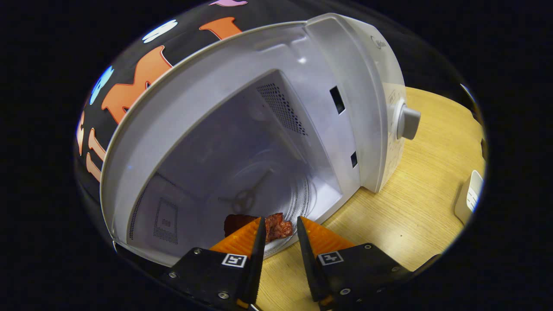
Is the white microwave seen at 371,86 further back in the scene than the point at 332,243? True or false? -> False.
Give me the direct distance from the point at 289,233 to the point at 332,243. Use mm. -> About 94 mm.
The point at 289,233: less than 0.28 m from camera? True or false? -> True.
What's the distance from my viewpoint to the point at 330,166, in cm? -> About 12.0 cm.
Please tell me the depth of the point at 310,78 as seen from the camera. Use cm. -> About 6.7 cm.
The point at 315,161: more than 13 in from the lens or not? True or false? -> False.
